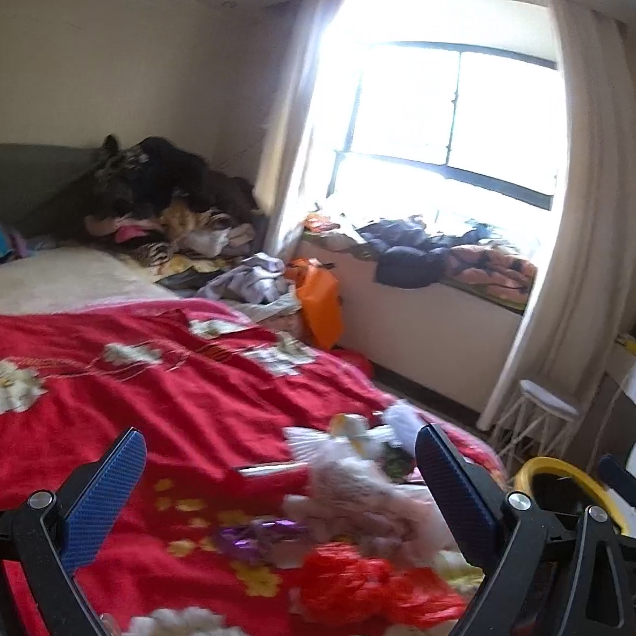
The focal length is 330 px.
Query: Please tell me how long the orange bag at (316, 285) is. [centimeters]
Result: It's 48.0 cm long.
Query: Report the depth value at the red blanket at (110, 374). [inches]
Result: 17.7 in or so.
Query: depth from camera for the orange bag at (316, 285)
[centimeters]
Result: Approximately 165.0 cm.
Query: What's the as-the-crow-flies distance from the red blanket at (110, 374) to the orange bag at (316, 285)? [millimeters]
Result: About 1327 mm.
